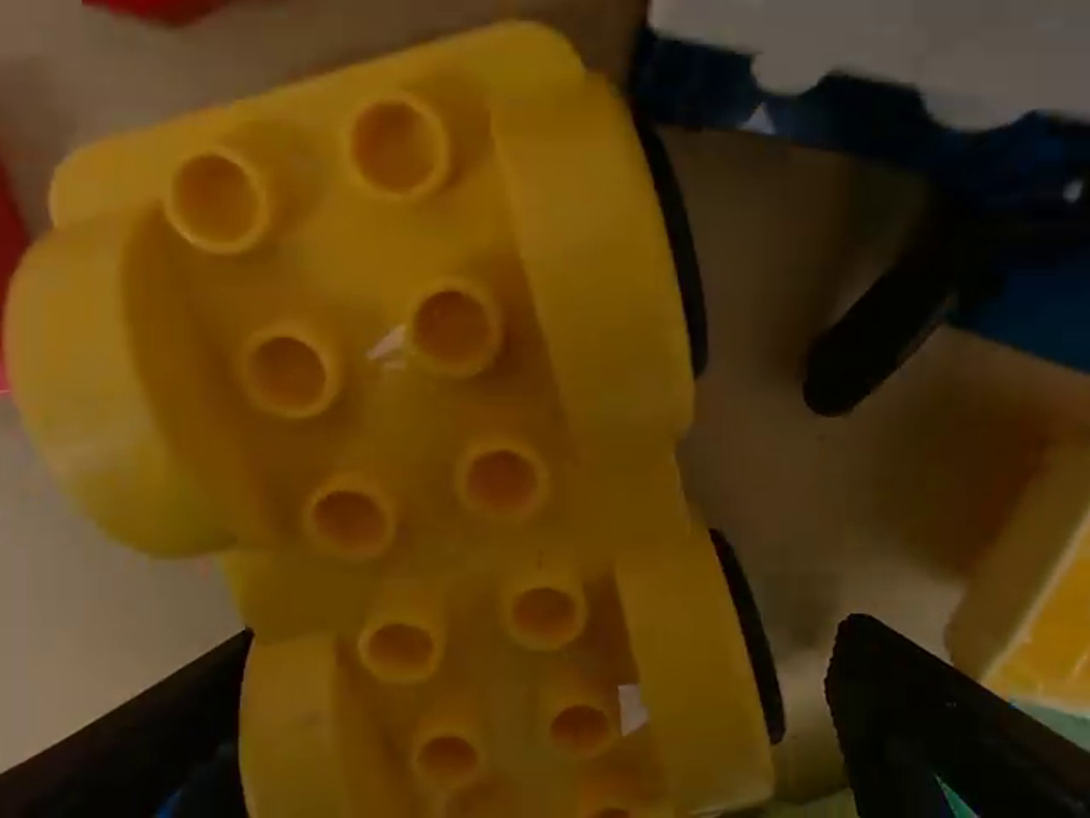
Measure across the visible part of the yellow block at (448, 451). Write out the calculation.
Real size ≈ 5.3 cm
Edge pixels: (100, 523), (692, 401)
Size in the image = √((692 - 100)² + (523 - 401)²) = 604 px
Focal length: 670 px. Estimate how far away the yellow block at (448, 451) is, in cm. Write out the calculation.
Depth = focal length · real size / size in the image = 670 · 5.3 / 604 = 5.9 cm
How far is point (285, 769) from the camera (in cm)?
6.7
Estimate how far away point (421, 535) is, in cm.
6.7
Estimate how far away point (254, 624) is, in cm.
7.1
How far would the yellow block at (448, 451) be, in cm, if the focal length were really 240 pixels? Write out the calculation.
Depth = focal length · real size / size in the image = 240 · 5.3 / 604 = 2.1 cm
